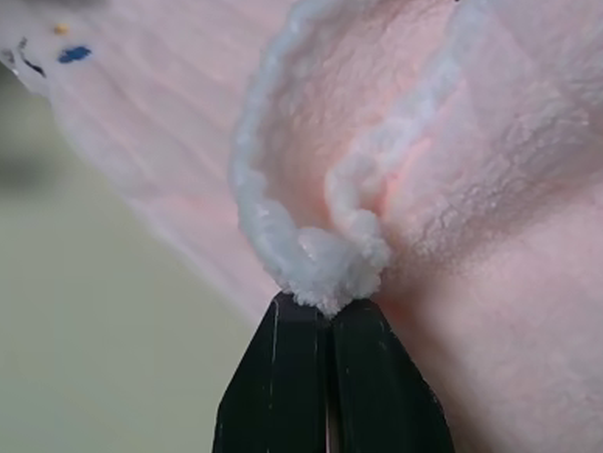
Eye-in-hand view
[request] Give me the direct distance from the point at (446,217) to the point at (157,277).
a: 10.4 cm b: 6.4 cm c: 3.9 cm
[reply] a: 10.4 cm
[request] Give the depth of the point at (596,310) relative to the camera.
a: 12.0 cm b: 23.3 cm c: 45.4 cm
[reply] a: 12.0 cm
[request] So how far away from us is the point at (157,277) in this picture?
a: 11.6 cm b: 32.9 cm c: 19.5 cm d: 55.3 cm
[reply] c: 19.5 cm
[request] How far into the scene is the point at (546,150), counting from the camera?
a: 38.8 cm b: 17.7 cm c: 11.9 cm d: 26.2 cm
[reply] c: 11.9 cm
